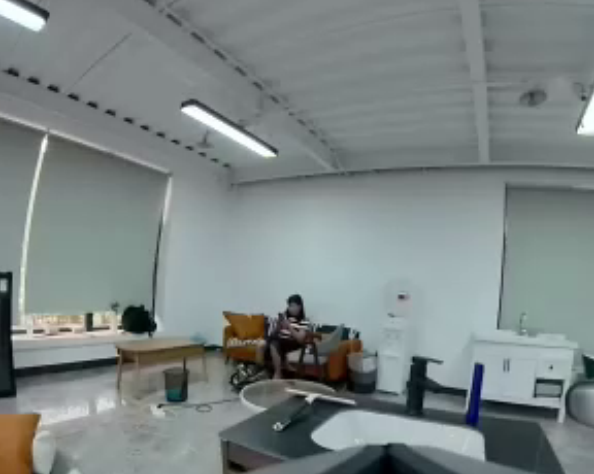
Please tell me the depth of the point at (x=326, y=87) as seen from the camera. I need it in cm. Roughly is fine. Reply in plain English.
Relative to the camera, the point at (x=326, y=87) sits at a depth of 269 cm.
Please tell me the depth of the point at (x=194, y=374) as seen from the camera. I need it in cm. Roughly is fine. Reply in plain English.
Relative to the camera, the point at (x=194, y=374) sits at a depth of 336 cm.
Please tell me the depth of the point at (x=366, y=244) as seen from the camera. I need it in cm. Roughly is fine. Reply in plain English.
Relative to the camera, the point at (x=366, y=244) sits at a depth of 376 cm.
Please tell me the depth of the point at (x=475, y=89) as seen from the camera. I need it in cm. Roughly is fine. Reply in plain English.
Relative to the camera, the point at (x=475, y=89) sits at a depth of 201 cm.
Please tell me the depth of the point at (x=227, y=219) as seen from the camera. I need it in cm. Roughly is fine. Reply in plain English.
Relative to the camera, the point at (x=227, y=219) sits at a depth of 506 cm.
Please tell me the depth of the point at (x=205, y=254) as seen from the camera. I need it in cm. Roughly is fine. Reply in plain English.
Relative to the camera, the point at (x=205, y=254) sits at a depth of 472 cm.
